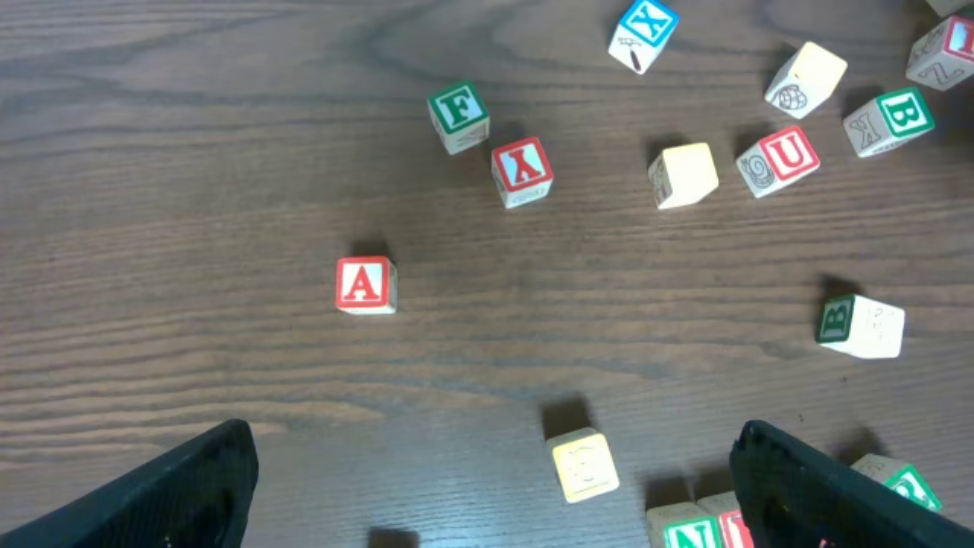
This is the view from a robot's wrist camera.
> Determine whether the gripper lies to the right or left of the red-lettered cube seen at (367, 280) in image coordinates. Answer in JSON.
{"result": "right"}
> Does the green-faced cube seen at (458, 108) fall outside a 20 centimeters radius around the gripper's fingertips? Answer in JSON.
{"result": true}
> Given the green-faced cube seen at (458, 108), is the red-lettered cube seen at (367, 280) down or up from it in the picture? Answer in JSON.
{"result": "down"}
